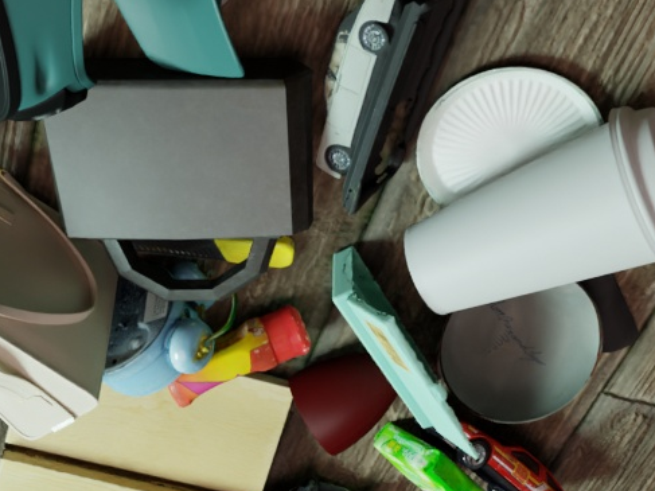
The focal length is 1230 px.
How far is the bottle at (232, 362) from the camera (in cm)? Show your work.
Opposite edges: (170, 386), (306, 328)
Real size ≈ 13.5 cm
Size in the image = √((306 - 170)² + (386 - 328)²) = 148 px
Depth = focal length · real size / size in the image = 1230 · 13.5 / 148 = 112.2 cm
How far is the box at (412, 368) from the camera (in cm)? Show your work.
Opposite edges: (338, 251), (475, 459)
Real size ≈ 22.1 cm
Size in the image = √((475 - 338)² + (459 - 251)²) = 249 px
Depth = focal length · real size / size in the image = 1230 · 22.1 / 249 = 109.2 cm
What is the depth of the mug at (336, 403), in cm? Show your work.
Opposite edges: (304, 424), (379, 370)
Real size ≈ 8.9 cm
Size in the image = √((379 - 304)² + (424 - 370)²) = 92 px
Depth = focal length · real size / size in the image = 1230 · 8.9 / 92 = 119.0 cm
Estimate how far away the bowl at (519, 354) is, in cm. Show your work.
Opposite edges: (439, 353), (600, 353)
Real size ≈ 14.6 cm
Size in the image = 600 - 439 = 161 px
Depth = focal length · real size / size in the image = 1230 · 14.6 / 161 = 111.5 cm
